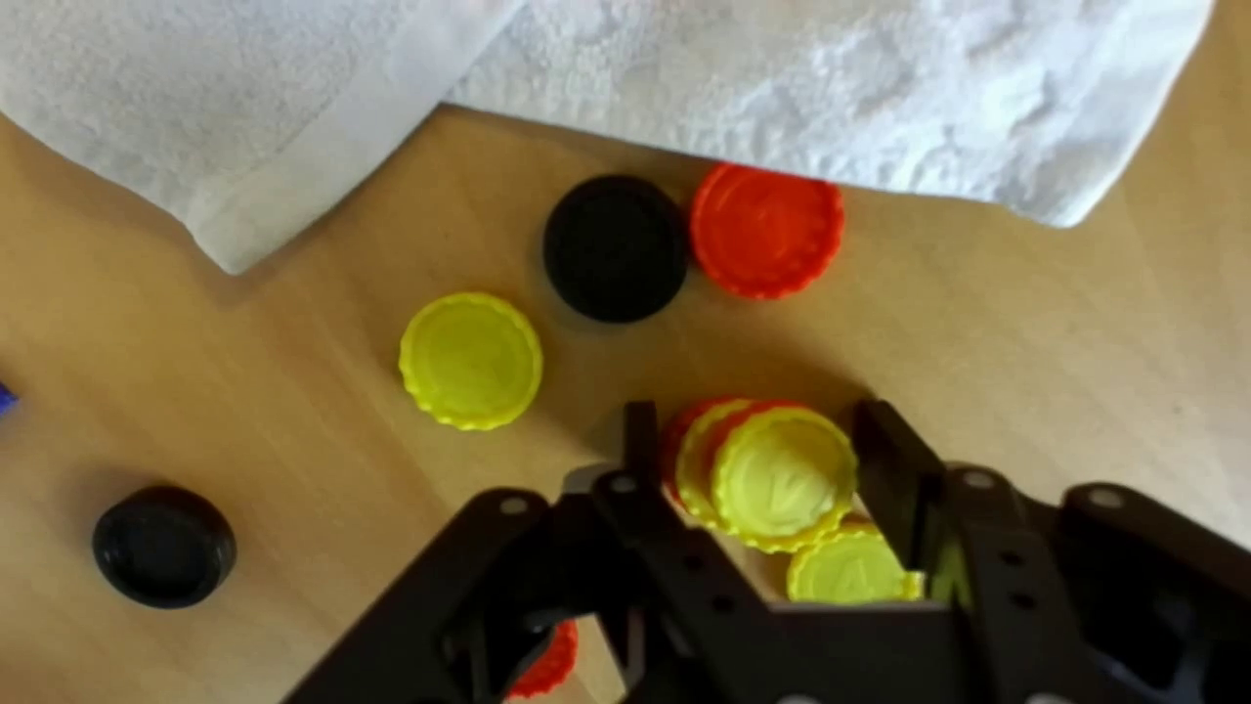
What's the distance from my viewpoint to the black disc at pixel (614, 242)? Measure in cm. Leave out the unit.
15.1
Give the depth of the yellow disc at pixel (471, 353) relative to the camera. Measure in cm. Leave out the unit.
16.1
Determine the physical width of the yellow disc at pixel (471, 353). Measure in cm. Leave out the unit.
3.2
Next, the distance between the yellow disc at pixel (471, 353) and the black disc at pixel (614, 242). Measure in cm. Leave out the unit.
4.1
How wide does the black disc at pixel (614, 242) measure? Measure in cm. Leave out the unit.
3.0
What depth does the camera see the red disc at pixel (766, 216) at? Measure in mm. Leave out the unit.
149
